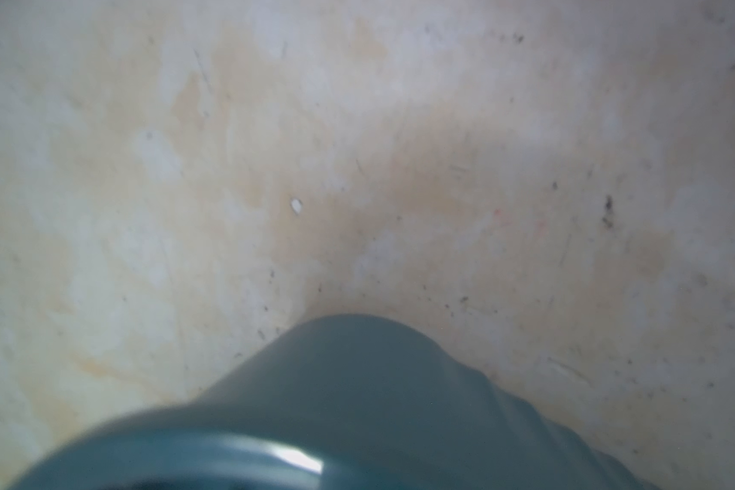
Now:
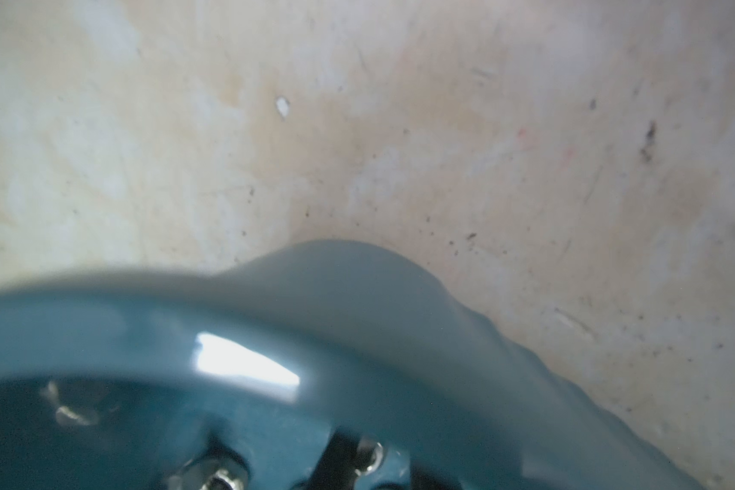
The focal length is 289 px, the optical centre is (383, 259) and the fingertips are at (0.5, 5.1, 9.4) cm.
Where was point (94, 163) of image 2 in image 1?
[142, 259]
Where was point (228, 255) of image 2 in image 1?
[253, 328]
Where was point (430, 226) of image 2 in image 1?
[426, 293]
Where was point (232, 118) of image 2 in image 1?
[256, 217]
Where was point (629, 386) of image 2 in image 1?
[630, 428]
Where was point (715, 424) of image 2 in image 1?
[724, 462]
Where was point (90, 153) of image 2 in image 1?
[139, 252]
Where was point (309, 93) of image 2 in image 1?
[317, 194]
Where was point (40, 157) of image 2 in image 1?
[99, 258]
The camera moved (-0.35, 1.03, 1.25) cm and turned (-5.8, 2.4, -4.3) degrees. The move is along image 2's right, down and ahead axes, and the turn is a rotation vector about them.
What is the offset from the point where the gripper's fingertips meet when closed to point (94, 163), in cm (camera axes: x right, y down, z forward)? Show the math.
In image 1: (142, 259)
Lens distortion: small, but non-square pixels can throw off triangulation
Depth by eye ≈ 8.8 cm
Right of the camera ≈ -8.8 cm
Down from the camera ≈ -2.7 cm
From the fingertips = (right, down, depth) - fingertips = (-8.8, -2.7, 8.8) - (0.5, 5.1, 9.4) = (-9.3, -7.8, -0.6) cm
Would closing now pinch that exact spot? no
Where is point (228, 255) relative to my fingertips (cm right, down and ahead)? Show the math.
In image 1: (253, 328)
Lens distortion: small, but non-square pixels can throw off triangulation
Depth by eye ≈ 9.2 cm
Right of the camera = (x - centre x) × depth / focal length = (228 - 383) × 9.2 / 289 = -4.9 cm
Down from the camera = (y - centre y) × depth / focal length = (255 - 259) × 9.2 / 289 = -0.1 cm
From the fingertips = (right, down, depth) - fingertips = (-4.9, -0.1, 9.2) - (0.5, 5.1, 9.4) = (-5.4, -5.2, -0.2) cm
Would closing now pinch that exact spot? no
